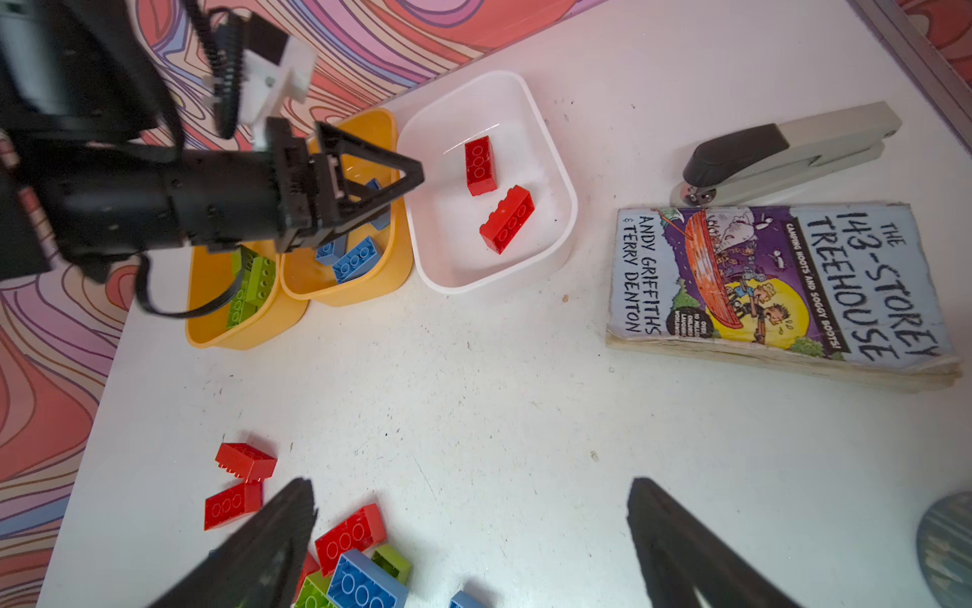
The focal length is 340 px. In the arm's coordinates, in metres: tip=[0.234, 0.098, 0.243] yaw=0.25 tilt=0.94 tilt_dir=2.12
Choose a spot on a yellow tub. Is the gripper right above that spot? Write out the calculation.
Yellow tub: pixel (358, 294)
Where the gripper would land: (568, 470)
Gap right in the picture ≈ -0.213 m
Gap up in the picture ≈ 0.177 m
Picture right, in the arm's axes = (cos(yaw), sin(yaw)) = (cos(0.25), sin(0.25)) = (0.969, 0.247)
Picture up, in the arm's axes = (-sin(yaw), cos(yaw)) = (-0.247, 0.969)
Move = gap right · picture right + gap up · picture up = -0.213 · (0.969, 0.247) + 0.177 · (-0.247, 0.969) = (-0.250, 0.119) m
Target = tip + move = (0.234, 0.098) + (-0.250, 0.119) = (-0.016, 0.217) m
Length of the move = √((-0.250)² + 0.119²) = 0.277 m
Lined up (within 0.02 m)? 0.277 ≥ 0.02, so no
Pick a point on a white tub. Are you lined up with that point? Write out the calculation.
White tub: pixel (489, 279)
Where the gripper would land: (568, 470)
Gap right in the picture ≈ -0.043 m
Gap up in the picture ≈ 0.148 m
Picture right, in the arm's axes = (cos(yaw), sin(yaw)) = (cos(0.25), sin(0.25)) = (0.969, 0.247)
Picture up, in the arm's axes = (-sin(yaw), cos(yaw)) = (-0.247, 0.969)
Move = gap right · picture right + gap up · picture up = -0.043 · (0.969, 0.247) + 0.148 · (-0.247, 0.969) = (-0.078, 0.133) m
Target = tip + move = (0.234, 0.098) + (-0.078, 0.133) = (0.156, 0.231) m
Length of the move = √((-0.078)² + 0.133²) = 0.154 m
Lined up (within 0.02 m)? 0.154 ≥ 0.02, so no
